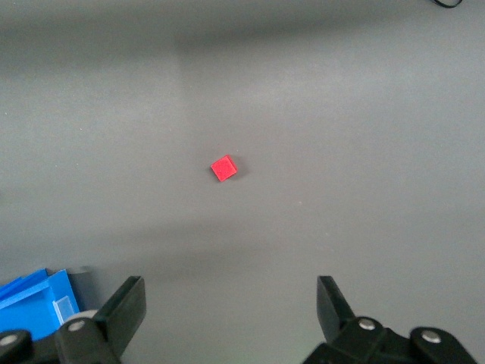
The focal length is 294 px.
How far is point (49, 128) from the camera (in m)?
0.573
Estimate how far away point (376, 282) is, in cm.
61.2
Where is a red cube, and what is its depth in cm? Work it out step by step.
Location: (224, 168)
Endpoints: (214, 174), (233, 162)
Span in the image = √((233 − 214)² + (174 − 162)²) = 22 px
Real span ≈ 4.6 cm
Depth = focal length × real span ÷ span in the image = 294 × 4.6 ÷ 22 = 61.5 cm
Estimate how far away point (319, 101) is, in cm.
55.3
